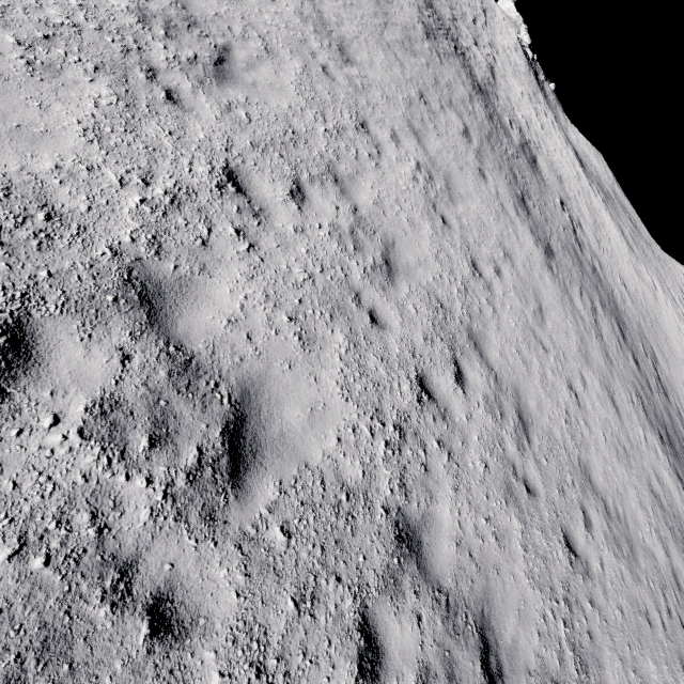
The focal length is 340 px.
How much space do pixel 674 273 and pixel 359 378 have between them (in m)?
43.5

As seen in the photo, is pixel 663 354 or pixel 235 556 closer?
pixel 235 556

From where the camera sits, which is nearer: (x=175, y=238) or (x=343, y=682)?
(x=343, y=682)

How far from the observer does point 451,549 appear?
4473 millimetres

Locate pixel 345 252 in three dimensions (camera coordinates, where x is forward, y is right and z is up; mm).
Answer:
(5551, 61, 1448)

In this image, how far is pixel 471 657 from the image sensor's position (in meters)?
4.00

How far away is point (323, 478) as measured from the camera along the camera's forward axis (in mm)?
3807

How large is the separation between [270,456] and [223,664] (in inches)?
62.6

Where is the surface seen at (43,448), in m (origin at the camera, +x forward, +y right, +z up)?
(2.53, -2.21, -0.79)

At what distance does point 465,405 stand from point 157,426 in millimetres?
4721

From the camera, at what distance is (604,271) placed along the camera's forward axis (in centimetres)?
1650

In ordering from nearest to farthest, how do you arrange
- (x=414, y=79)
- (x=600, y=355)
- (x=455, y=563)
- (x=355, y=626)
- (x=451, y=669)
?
(x=355, y=626) → (x=451, y=669) → (x=455, y=563) → (x=414, y=79) → (x=600, y=355)

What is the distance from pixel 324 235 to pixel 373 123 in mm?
4143

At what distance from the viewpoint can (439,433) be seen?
17.1 feet

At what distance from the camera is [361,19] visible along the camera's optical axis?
948 cm

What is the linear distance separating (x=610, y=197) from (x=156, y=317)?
128 ft

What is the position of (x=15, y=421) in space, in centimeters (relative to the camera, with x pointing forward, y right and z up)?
(250, -238, -58)

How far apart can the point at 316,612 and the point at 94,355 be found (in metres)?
3.08

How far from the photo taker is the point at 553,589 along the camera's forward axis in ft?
17.7

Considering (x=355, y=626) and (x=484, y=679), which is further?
(x=484, y=679)

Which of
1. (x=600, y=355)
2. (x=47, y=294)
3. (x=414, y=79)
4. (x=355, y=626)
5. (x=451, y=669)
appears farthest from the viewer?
(x=600, y=355)

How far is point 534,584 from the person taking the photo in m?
5.17

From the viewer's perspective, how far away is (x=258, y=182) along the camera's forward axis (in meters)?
4.97
